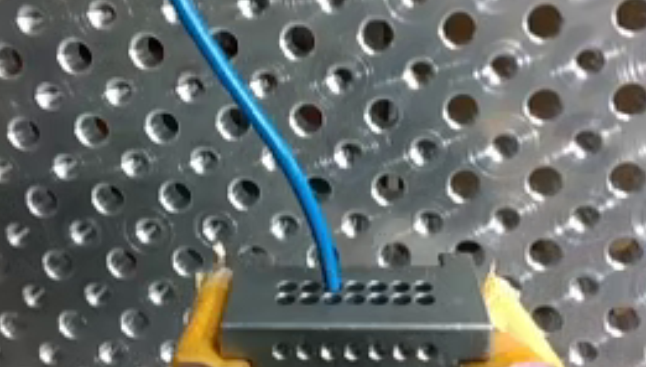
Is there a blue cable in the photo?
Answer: Yes, there is a blue cable in the photo.
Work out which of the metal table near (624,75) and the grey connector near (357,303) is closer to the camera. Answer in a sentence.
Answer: It looks like the grey connector is nearer.
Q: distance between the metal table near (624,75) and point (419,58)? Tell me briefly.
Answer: Around 1.9 inches.
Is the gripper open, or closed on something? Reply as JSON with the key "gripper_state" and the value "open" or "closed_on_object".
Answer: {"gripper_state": "closed_on_object"}
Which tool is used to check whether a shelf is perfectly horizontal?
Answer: A spirit level
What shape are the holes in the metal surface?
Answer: Round
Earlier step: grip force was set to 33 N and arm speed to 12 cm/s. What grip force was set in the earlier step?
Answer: 33 N
